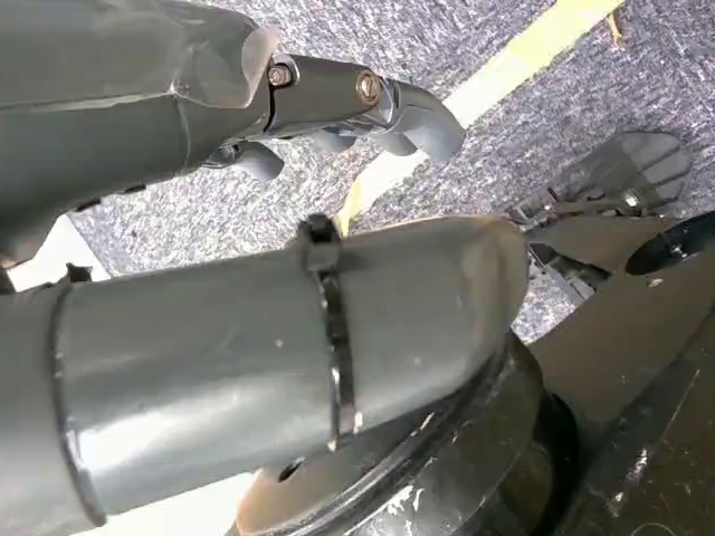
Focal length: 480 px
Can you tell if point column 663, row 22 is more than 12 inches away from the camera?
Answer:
Yep.
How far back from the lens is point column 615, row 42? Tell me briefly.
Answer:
20.3 inches.
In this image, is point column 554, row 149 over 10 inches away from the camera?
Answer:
Yep.
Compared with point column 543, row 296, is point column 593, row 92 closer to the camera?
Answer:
Yep.
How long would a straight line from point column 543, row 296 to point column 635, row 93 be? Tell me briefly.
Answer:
That's roughly 10.6 inches.
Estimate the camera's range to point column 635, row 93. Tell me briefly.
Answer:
It's about 20.6 inches away.
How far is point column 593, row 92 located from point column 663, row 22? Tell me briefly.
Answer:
Estimated: 3.4 inches.
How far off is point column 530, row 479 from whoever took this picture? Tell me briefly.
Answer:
Around 5.0 inches.
